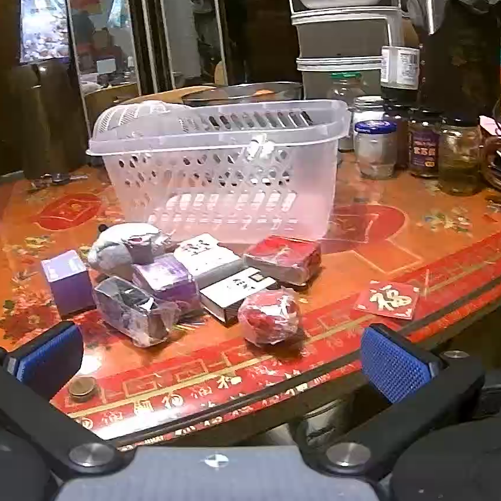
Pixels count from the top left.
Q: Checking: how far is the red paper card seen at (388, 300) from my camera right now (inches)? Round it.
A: 14 in
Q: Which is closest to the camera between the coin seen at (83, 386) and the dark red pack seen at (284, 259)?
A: the coin
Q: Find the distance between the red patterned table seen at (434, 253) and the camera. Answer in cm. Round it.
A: 41 cm
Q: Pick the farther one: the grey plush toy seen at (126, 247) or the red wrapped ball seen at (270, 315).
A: the grey plush toy
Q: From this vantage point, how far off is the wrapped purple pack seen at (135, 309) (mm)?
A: 328 mm
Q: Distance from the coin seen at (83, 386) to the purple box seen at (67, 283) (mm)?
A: 115 mm
